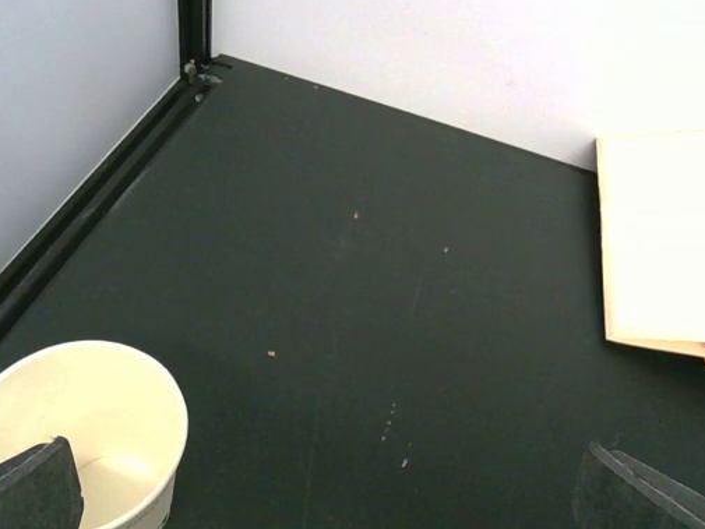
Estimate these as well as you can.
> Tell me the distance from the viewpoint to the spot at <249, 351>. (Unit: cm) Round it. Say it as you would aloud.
Thirty-eight centimetres
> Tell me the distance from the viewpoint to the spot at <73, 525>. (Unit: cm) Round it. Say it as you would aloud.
Nine centimetres
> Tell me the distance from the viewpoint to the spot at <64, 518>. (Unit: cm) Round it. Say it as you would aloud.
Nine centimetres
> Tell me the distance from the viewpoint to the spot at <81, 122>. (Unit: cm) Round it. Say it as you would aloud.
Forty-eight centimetres
